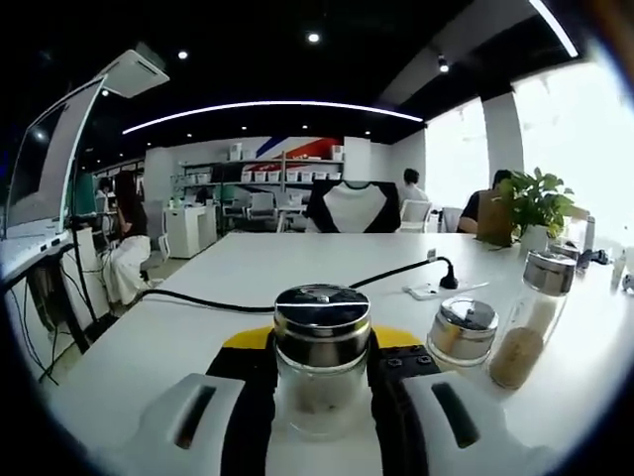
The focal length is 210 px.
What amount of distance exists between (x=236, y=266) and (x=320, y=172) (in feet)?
14.891

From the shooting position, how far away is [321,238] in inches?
29.76

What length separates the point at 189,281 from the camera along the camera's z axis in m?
0.317

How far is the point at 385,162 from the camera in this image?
4.979m

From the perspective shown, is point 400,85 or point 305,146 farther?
point 305,146

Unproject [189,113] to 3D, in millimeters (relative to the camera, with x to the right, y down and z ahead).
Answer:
(-2585, -2356, 2850)

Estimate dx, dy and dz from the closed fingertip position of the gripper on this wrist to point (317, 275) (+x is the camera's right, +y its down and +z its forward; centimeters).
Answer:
(-1.1, 2.5, 27.8)

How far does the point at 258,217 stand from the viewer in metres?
3.886

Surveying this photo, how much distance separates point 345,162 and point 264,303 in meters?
4.785

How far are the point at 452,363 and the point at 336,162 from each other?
4.843 m

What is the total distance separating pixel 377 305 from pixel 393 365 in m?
0.229

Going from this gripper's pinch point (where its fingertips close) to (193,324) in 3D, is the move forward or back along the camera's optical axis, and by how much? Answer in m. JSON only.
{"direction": "forward", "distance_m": 0.077}

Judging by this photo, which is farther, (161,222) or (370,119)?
(370,119)

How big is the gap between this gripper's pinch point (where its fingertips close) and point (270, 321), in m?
0.137

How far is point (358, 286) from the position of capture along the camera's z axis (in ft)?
0.946

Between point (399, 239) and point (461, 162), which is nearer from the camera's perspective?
point (399, 239)

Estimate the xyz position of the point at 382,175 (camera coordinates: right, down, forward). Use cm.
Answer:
(148.4, -156.3, 499.7)

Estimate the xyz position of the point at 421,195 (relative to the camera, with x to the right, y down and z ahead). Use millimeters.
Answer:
(1184, -497, 2318)

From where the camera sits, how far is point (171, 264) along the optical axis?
2.311 m

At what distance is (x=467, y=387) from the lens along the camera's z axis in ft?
0.145

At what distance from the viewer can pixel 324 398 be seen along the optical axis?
0.079 m

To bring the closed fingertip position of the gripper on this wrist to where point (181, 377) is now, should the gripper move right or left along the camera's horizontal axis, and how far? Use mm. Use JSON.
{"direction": "left", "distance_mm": 124}

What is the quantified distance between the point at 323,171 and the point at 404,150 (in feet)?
6.719

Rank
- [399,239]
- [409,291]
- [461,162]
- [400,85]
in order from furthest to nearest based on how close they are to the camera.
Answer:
[461,162], [400,85], [399,239], [409,291]

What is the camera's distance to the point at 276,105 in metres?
3.609

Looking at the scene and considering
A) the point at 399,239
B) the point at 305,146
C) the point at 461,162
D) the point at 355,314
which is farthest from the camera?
the point at 305,146

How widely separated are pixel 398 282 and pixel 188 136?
232.10 inches
